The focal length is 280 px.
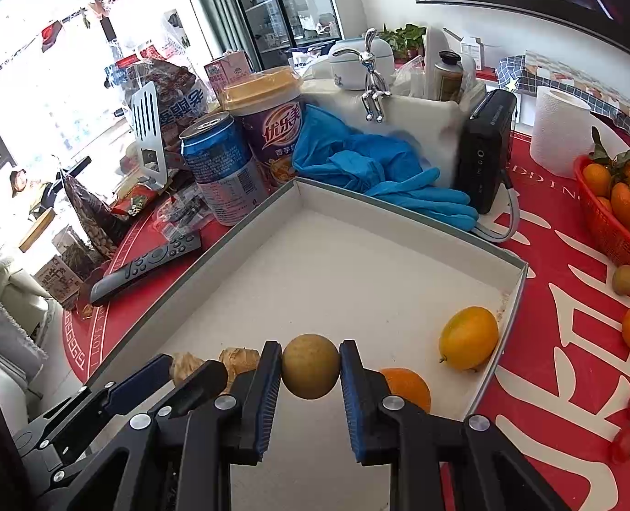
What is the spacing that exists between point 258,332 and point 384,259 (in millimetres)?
109

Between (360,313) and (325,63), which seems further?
(325,63)

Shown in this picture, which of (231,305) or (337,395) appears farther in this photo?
(231,305)

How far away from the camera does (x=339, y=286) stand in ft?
0.675

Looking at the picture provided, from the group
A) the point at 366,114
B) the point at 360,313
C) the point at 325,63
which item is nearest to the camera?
the point at 360,313

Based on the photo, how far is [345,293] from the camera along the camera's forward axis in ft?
0.656

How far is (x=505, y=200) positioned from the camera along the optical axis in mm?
236

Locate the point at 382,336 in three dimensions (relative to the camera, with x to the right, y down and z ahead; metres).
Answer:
(0.043, 0.051, 0.171)

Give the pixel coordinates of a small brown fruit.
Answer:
(624, 279)

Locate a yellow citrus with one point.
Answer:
(468, 339)

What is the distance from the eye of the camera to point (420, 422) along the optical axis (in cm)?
6.5

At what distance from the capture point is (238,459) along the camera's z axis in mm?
60

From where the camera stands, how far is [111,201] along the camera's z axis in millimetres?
392

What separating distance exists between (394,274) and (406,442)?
0.152m

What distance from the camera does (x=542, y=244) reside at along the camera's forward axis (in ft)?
0.626

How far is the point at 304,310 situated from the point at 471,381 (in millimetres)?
123

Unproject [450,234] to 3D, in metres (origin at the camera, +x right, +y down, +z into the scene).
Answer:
(0.094, -0.016, 0.180)

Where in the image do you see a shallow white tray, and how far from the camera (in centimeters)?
(413, 227), 20.0 centimeters

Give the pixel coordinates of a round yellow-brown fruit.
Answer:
(310, 366)

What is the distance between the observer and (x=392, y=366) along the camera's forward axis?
15.6 centimetres

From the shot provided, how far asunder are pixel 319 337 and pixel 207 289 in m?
0.144
